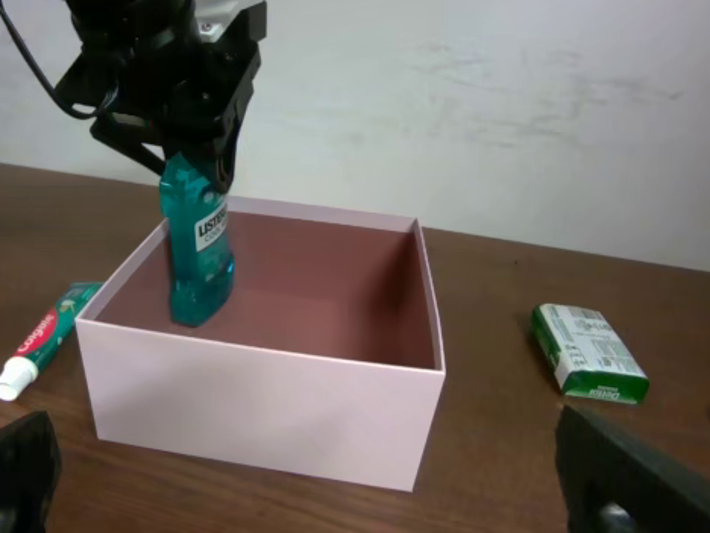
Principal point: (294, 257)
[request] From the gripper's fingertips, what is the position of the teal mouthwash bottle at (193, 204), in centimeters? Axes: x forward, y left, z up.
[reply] (24.2, 6.9, 7.1)
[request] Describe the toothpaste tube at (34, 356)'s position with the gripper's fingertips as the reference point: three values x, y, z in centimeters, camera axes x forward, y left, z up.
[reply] (24.3, 17.9, -3.3)
